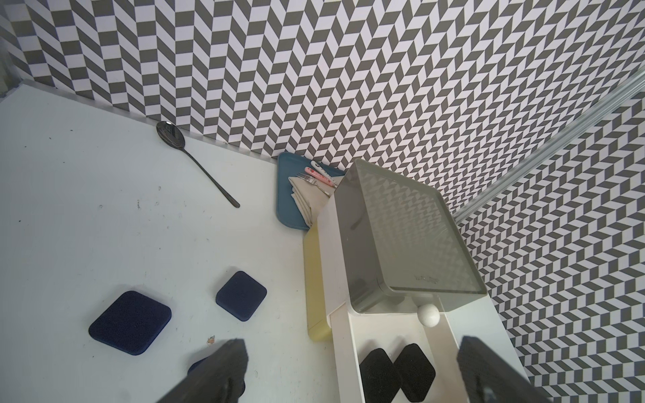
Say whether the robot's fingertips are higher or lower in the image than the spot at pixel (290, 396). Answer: Higher
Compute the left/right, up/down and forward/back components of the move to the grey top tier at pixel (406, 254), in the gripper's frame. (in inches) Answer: right 3.4, down 3.5, forward 7.3
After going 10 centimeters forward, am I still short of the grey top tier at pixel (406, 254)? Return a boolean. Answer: True
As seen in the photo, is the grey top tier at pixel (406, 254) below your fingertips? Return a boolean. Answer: False
